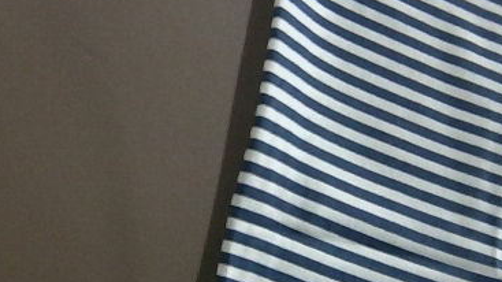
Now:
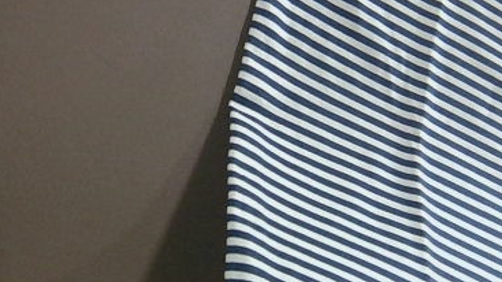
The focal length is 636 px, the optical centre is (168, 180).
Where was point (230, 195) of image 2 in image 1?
moved
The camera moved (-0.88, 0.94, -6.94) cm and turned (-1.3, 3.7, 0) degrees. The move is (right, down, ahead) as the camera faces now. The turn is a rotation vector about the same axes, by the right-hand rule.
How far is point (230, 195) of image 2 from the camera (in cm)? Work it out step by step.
In image 1: it moved, so can't triangulate
Depth by eye ~ 25.3 cm
